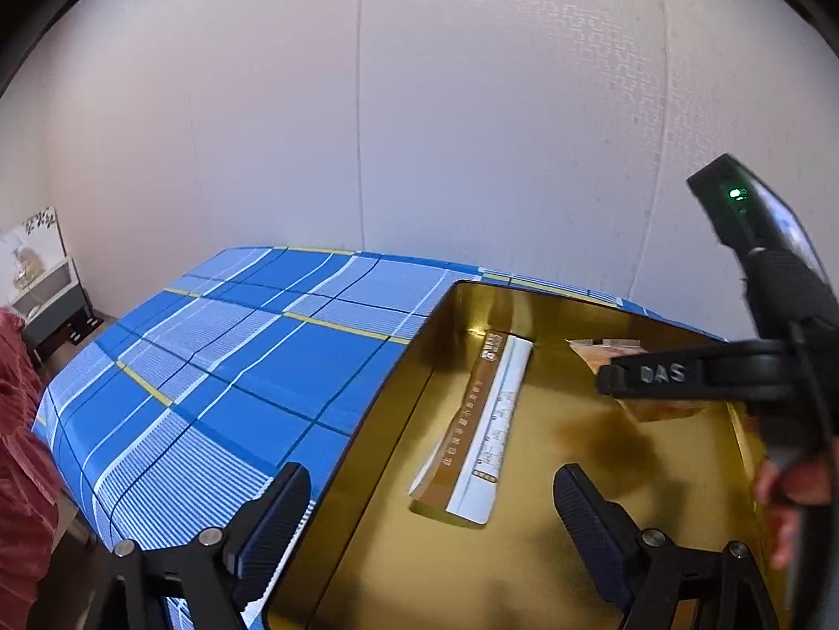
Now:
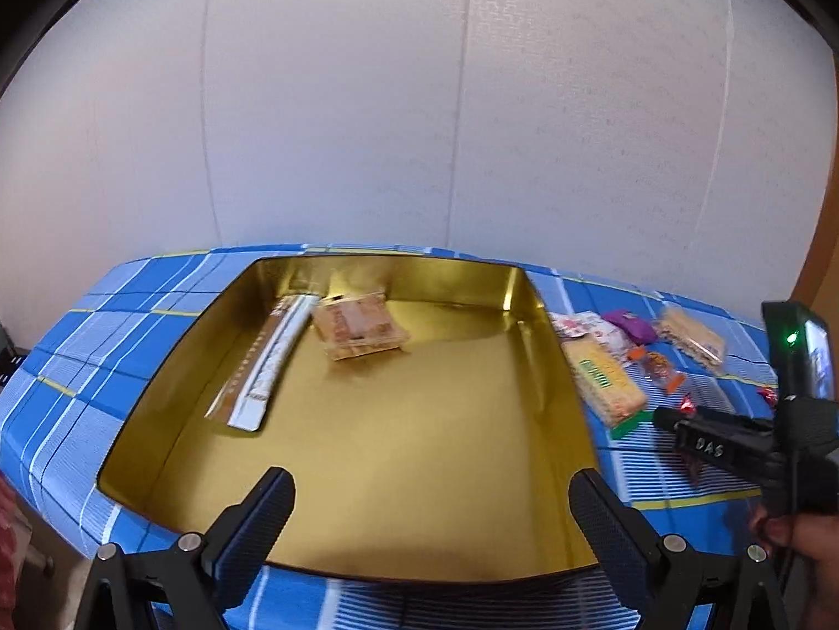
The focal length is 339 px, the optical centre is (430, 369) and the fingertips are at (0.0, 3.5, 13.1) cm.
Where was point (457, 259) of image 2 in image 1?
[695, 333]
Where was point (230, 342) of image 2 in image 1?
[421, 387]
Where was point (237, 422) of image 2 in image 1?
[460, 509]
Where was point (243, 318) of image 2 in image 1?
[435, 355]
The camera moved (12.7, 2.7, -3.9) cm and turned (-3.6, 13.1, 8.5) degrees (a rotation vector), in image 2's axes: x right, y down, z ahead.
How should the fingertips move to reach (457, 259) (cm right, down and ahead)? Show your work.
Match in image 1: (695, 333)
Lens distortion: too large to triangulate
Estimated depth ~ 31.6 cm
Right of the camera ~ 2.6 cm
Down from the camera ~ -10.7 cm
Offset = (right, down, depth) - fingertips = (2.6, -10.7, 31.6) - (0.0, 3.5, 13.1) = (2.6, -14.2, 18.5) cm
Between the fingers? no
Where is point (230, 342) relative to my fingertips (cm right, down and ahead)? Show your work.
Match in image 1: (421, 387)
Lens distortion: too large to triangulate
Estimated depth ~ 27.8 cm
Right of the camera ~ -18.9 cm
Down from the camera ~ -2.5 cm
Offset = (right, down, depth) - fingertips = (-18.9, -2.5, 27.8) - (0.0, 3.5, 13.1) = (-18.9, -6.0, 14.7) cm
Between the fingers? no
